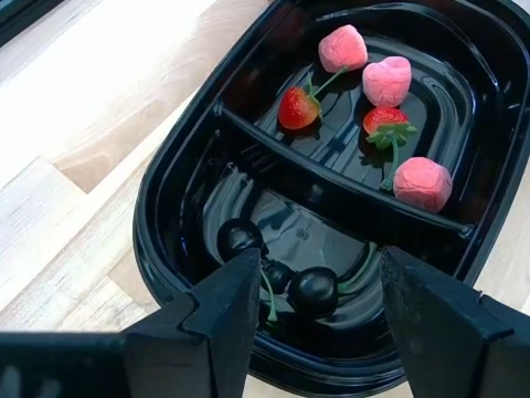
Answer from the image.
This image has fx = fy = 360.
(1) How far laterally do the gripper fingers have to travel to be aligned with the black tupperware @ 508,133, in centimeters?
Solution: The left/right gap between the gripper fingers and the black tupperware @ 508,133 measures 10.9 cm to the right.
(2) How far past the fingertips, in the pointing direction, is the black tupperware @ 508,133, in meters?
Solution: Moving straight along its axis, the tool tip reaches the level of the black tupperware @ 508,133 after 0.090 m.
